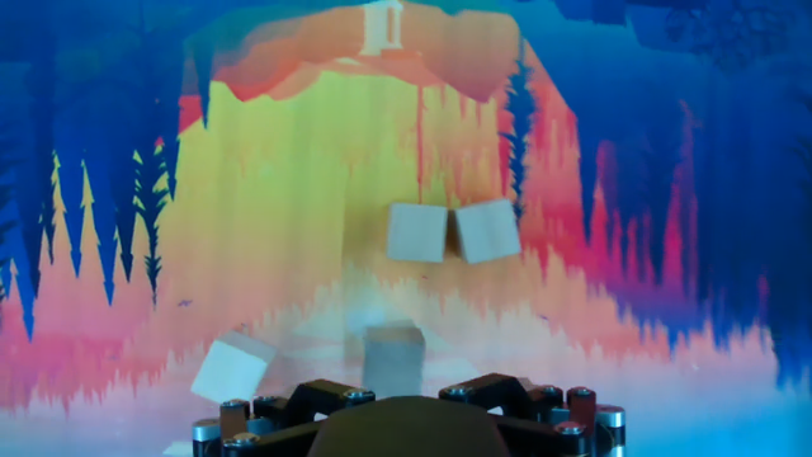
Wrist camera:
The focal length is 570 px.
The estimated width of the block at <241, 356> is 36mm.
